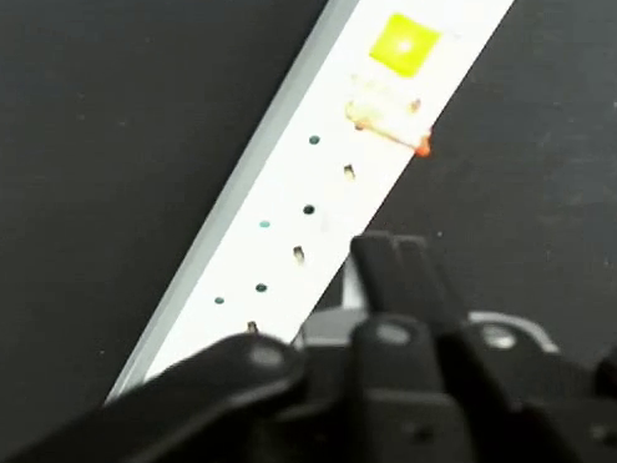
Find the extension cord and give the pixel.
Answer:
[325,172]

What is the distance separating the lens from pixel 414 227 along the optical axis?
0.42m

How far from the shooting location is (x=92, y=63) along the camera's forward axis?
1.164 feet

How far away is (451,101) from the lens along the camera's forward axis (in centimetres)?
38.7

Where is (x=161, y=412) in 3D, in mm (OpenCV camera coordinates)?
(-17, 21, 107)

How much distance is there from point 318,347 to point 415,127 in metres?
0.23

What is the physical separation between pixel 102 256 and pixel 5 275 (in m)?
0.04

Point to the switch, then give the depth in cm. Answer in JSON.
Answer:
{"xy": [403, 44], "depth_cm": 33.1}

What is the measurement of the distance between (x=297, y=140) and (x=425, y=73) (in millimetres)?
54

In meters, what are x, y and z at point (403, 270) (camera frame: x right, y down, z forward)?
(0.016, 0.006, 0.155)

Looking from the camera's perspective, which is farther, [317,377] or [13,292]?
[13,292]

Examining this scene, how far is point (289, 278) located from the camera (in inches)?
15.18

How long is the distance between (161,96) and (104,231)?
6.8 centimetres

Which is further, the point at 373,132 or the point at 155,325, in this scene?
the point at 155,325

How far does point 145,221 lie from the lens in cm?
39.4

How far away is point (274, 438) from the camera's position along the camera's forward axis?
12.1cm

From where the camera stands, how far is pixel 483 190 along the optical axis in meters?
0.41

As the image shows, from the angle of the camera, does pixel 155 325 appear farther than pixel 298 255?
Yes

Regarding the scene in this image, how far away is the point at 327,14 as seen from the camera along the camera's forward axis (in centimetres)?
35.0
